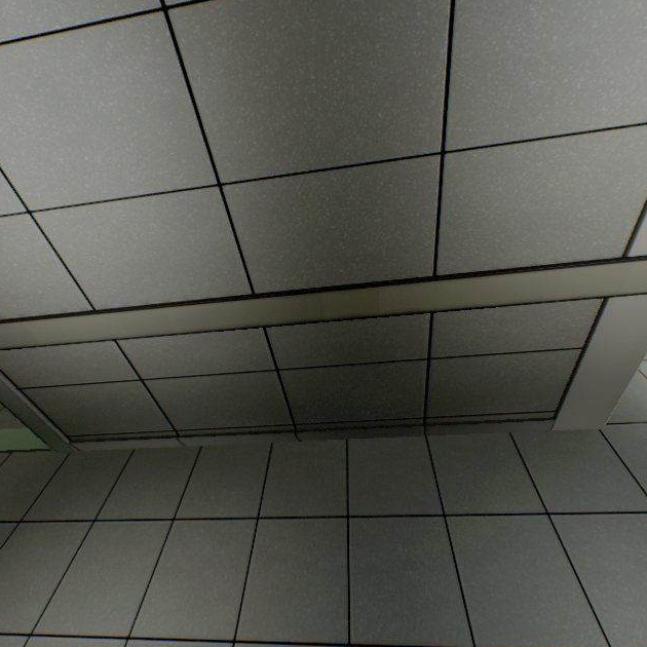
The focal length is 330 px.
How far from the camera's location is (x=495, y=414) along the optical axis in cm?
195

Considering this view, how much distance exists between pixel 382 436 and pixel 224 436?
1044 mm

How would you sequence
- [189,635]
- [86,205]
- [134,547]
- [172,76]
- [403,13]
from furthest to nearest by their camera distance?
1. [134,547]
2. [189,635]
3. [86,205]
4. [172,76]
5. [403,13]

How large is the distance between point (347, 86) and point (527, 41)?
53 cm

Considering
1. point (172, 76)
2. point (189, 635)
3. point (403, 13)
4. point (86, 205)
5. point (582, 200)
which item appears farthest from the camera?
point (189, 635)

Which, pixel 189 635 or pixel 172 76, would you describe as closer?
pixel 172 76

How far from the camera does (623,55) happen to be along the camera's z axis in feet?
3.18

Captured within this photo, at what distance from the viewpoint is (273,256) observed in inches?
55.5

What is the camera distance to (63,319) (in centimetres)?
162

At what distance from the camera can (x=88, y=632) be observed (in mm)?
1520

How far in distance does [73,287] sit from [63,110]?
759mm

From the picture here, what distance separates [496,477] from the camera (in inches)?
71.3

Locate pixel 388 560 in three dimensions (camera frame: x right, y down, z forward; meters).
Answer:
(0.31, 1.14, 1.58)

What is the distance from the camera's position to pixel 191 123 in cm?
113

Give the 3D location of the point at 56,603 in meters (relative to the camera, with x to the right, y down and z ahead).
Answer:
(-1.33, 1.39, 1.63)

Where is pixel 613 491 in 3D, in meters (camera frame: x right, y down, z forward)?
(1.49, 0.86, 1.67)

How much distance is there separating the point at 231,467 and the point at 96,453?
1061 mm

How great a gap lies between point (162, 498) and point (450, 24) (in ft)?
8.42

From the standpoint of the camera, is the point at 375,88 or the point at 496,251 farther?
the point at 496,251

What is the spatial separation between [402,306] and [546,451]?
51.4 inches

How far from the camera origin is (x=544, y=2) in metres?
0.91

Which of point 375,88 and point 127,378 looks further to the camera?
point 127,378

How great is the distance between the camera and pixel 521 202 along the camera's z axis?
4.04 ft
